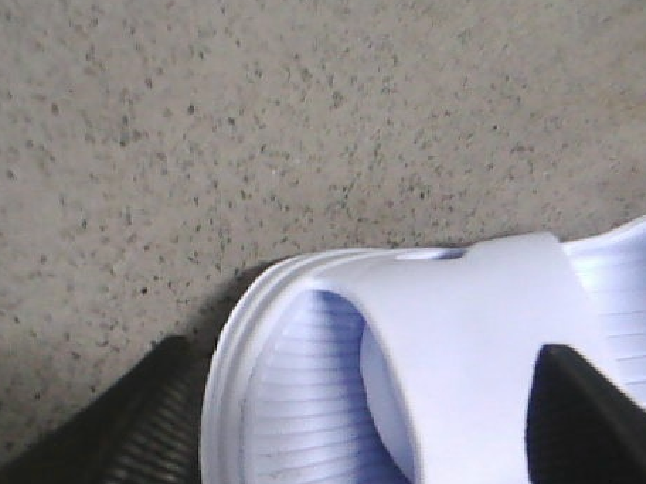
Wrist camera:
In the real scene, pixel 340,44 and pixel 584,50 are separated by 196 mm, point to point.
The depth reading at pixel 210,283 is 211 mm.
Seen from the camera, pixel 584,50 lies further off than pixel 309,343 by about 215 mm.
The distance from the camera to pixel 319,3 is 285 mm.
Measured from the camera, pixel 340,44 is 283 mm away.
